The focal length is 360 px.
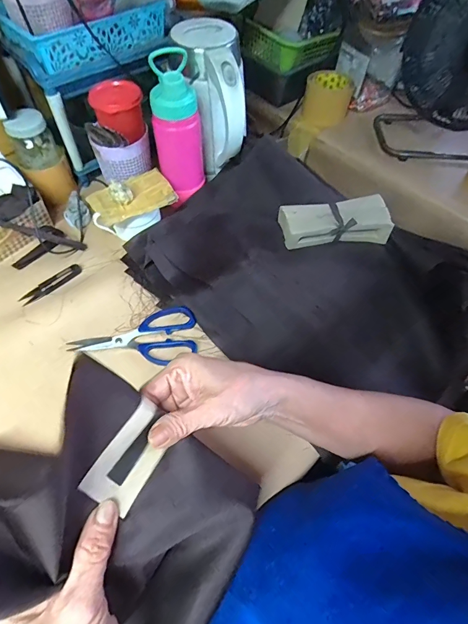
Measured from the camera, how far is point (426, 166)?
0.80 m

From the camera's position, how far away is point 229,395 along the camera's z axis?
27.8cm

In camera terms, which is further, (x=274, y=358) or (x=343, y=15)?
(x=343, y=15)

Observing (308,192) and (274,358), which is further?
(308,192)

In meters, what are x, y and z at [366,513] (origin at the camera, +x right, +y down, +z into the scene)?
(0.091, 0.138, 0.243)

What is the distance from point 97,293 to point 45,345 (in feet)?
0.35

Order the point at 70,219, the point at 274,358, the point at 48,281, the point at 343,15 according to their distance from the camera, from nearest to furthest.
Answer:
the point at 274,358
the point at 48,281
the point at 70,219
the point at 343,15

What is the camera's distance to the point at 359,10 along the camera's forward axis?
29.86 inches

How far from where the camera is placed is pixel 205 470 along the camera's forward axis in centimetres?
28.3

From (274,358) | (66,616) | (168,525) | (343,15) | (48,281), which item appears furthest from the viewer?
(343,15)

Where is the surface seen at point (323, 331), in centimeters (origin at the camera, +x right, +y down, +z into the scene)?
(12.3, 2.7, 49.5)

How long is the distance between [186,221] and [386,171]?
0.46 m

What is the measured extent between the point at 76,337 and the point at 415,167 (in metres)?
0.76

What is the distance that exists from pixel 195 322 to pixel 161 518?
0.957 ft

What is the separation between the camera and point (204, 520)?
0.895 ft

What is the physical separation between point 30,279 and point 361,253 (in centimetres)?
52.7

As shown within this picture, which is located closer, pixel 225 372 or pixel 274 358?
pixel 225 372

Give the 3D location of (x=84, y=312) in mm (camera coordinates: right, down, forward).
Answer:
(-221, 1, 520)

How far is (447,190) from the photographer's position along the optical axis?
795mm

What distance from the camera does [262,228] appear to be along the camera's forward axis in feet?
1.98

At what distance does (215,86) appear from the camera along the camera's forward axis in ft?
1.81

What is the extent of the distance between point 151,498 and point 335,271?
42.1 cm

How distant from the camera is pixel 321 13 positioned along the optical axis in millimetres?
821
